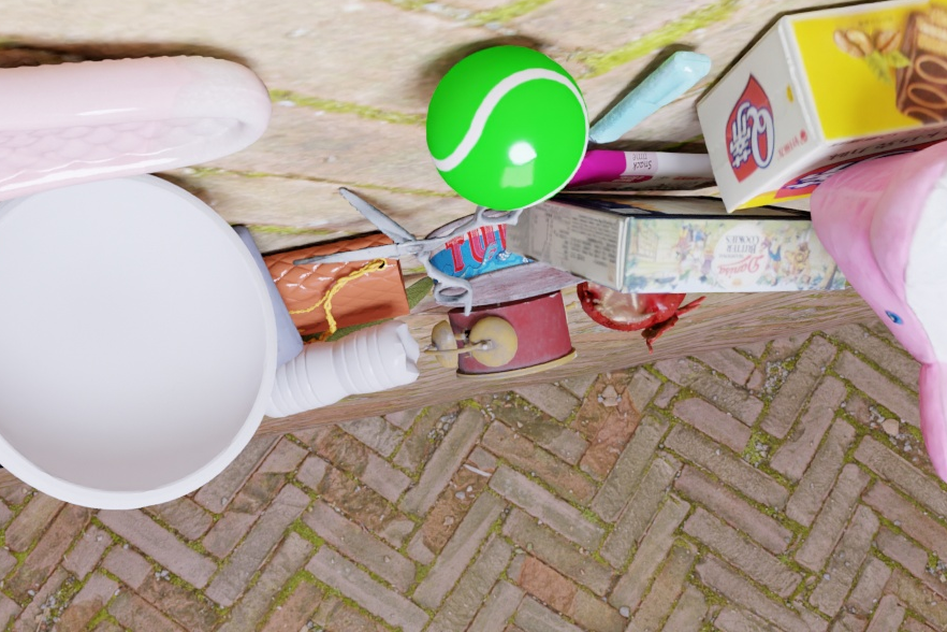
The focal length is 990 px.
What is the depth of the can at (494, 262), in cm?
70.8
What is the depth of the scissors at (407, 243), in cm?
60.5
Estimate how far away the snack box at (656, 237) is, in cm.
57.3
